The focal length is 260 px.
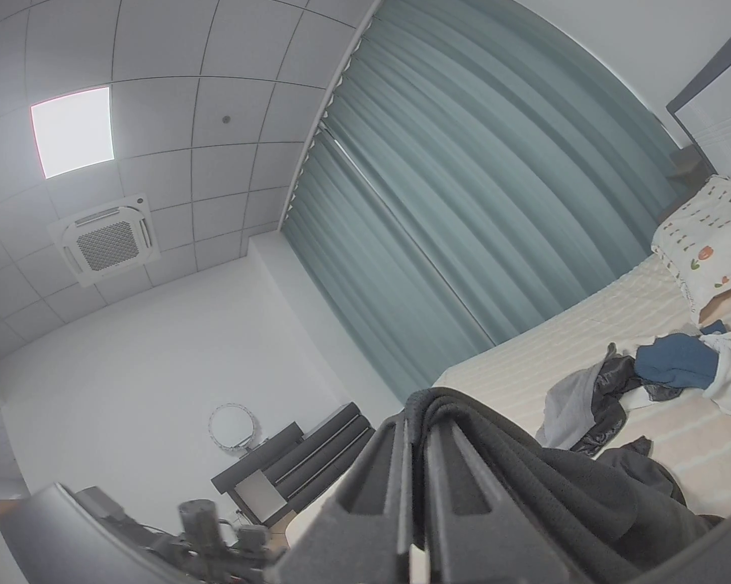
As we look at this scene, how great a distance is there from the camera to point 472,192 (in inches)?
59.65

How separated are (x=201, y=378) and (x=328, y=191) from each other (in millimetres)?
2422

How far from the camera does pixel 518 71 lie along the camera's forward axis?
1.012 m

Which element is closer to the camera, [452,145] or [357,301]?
[452,145]

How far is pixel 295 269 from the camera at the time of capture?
334.8 centimetres

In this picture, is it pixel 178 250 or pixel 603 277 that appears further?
pixel 178 250

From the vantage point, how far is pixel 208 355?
276.5 centimetres

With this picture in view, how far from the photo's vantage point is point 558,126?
1002 millimetres

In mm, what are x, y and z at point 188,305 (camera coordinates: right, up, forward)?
(-2164, -173, 2915)

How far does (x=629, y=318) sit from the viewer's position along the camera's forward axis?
564mm

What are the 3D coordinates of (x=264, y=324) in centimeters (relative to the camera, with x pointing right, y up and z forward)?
(-126.4, -40.3, 319.2)

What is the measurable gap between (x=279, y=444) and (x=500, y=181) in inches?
113.48

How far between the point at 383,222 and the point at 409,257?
0.376m

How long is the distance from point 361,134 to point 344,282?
4.979 feet

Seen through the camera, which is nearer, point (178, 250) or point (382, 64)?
point (382, 64)

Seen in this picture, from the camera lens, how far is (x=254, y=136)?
6.764ft

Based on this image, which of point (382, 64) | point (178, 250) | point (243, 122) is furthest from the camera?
point (178, 250)

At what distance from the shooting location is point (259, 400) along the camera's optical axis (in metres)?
2.751

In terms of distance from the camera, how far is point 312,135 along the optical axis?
7.861ft

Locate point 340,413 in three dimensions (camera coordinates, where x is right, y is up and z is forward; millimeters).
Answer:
(-294, -1311, 2708)

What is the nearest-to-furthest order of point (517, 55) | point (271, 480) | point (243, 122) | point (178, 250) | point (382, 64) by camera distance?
point (517, 55), point (382, 64), point (243, 122), point (271, 480), point (178, 250)

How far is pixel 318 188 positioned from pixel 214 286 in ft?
6.007

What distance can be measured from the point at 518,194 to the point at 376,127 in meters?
1.245
